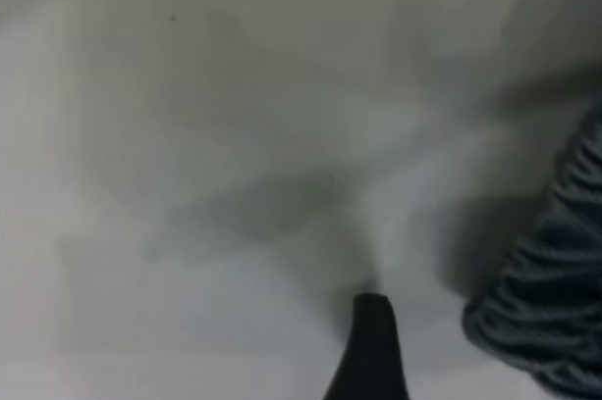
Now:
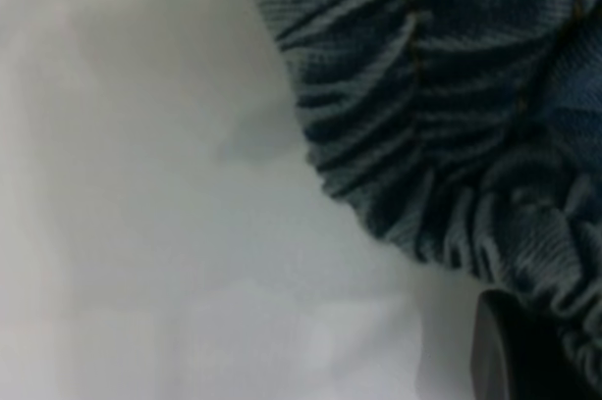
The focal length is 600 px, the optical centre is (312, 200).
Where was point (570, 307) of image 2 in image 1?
moved
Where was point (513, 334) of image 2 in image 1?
on the gripper
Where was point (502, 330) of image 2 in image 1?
on the gripper
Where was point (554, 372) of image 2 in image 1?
on the gripper
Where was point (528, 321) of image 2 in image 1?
on the gripper
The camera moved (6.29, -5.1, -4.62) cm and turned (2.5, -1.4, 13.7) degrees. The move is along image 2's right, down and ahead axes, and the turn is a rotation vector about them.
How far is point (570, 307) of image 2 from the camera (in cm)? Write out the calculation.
Match in image 1: it moved, so can't triangulate
Depth by eye ≈ 11.0 cm
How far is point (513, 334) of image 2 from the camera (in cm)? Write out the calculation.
Match in image 1: it moves with the camera, so can't triangulate
Depth by eye ≈ 10.8 cm
